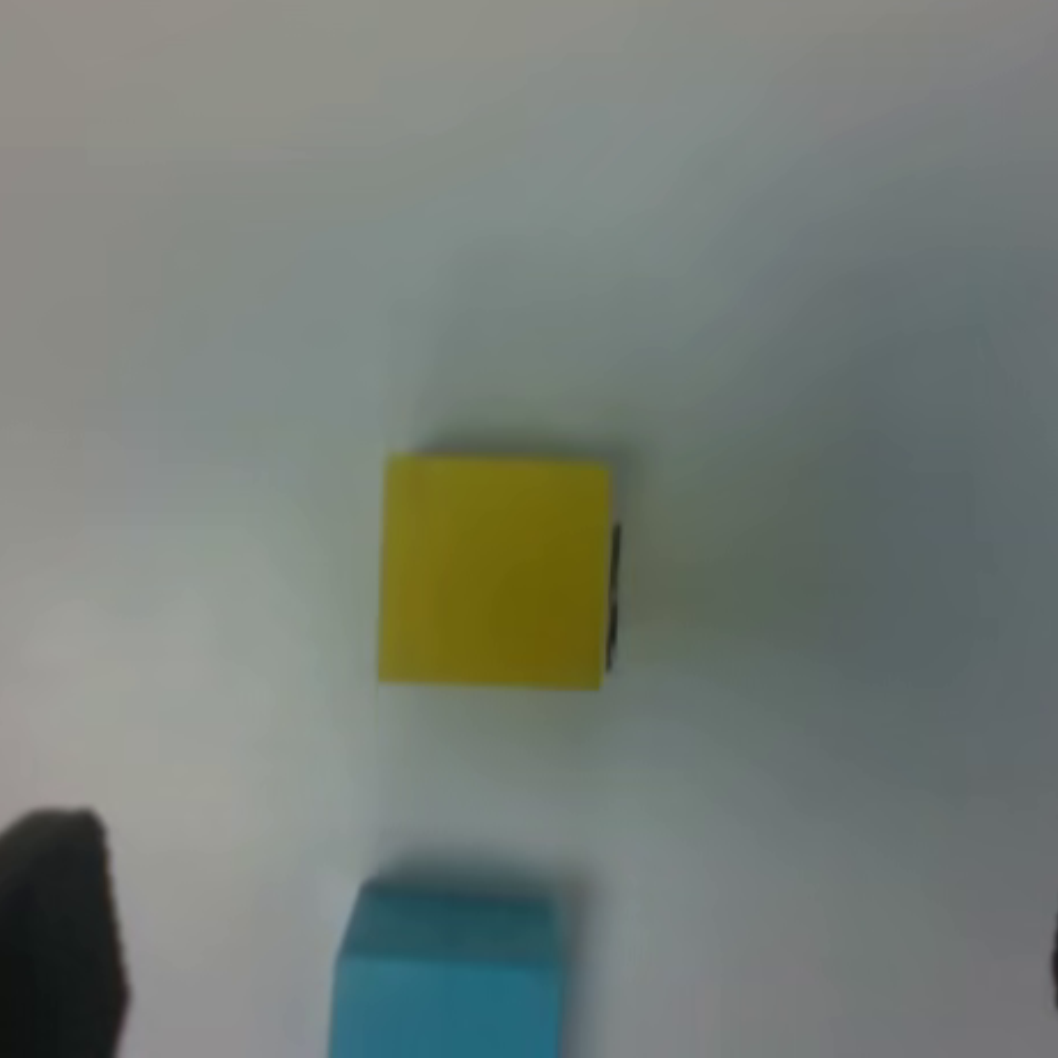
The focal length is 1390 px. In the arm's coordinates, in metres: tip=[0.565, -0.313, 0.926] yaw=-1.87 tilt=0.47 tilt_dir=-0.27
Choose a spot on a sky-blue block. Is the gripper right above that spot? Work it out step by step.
Sky-blue block: at (446, 976)
Going straight down, the gripper lands at: (524, 713)
Error right in the image ≈ -0.014 m
Error up in the image ≈ -0.043 m
Image right, in the arm's axes = (cos(yaw), sin(yaw)) = (cos(-1.87), sin(-1.87)) = (-0.295, -0.956)
Image up, in the arm's axes = (-sin(yaw), cos(yaw)) = (0.956, -0.295)
Move = error right · image right + error up · image up = -0.014 · (-0.295, -0.956) + (-0.043) · (0.956, -0.295) = (-0.037, 0.026) m
Goal = tip + move = (0.565, -0.313) + (-0.037, 0.026) = (0.528, -0.287) m
Length of the move = √((-0.037)² + 0.026²) = 0.045 m
Lined up (within 0.02 m)? 0.045 ≥ 0.02, so no
